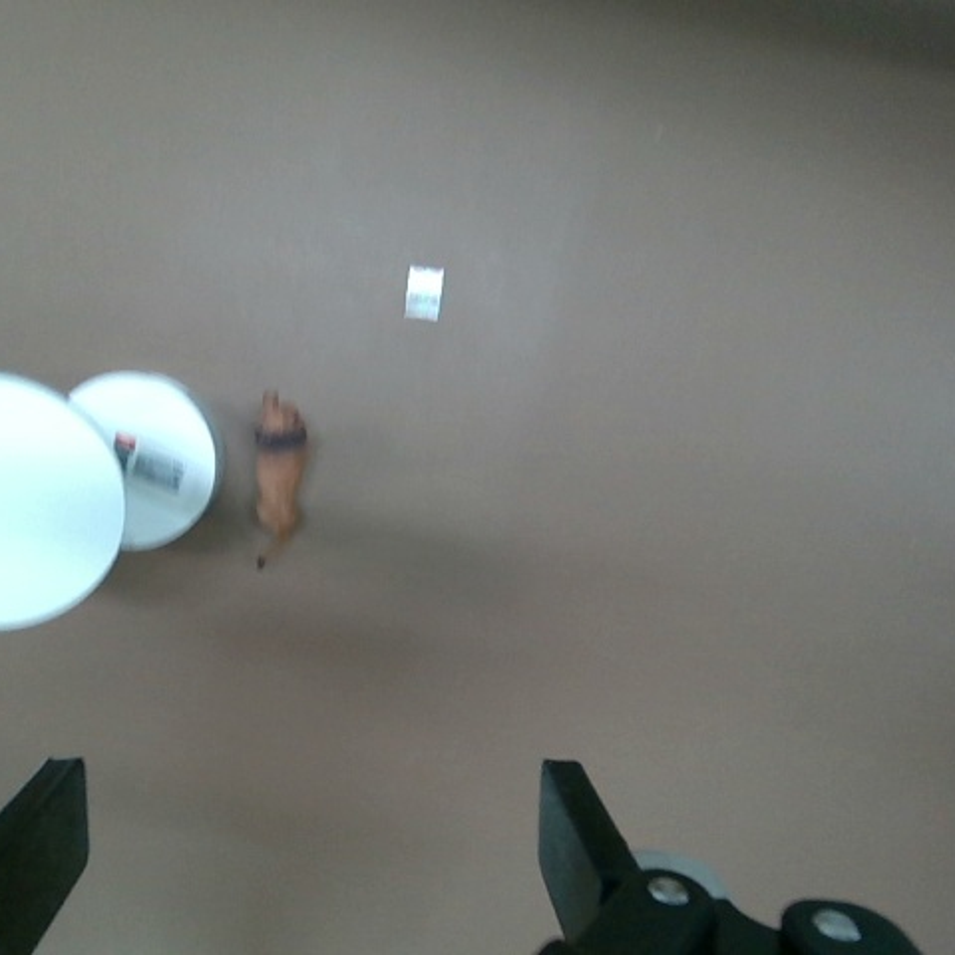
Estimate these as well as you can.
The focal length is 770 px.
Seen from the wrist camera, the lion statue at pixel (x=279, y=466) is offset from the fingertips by 4.6 centimeters left.
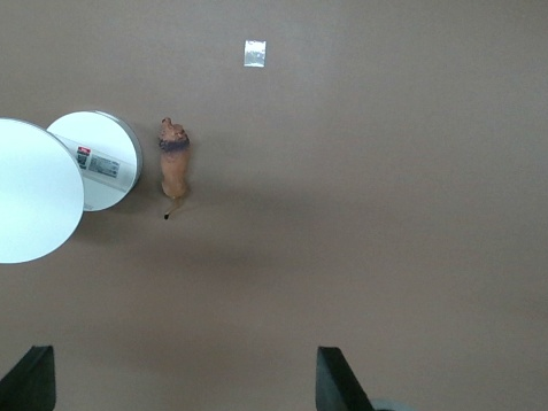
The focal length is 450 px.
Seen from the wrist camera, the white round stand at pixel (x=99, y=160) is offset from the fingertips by 12.7 centimeters left.
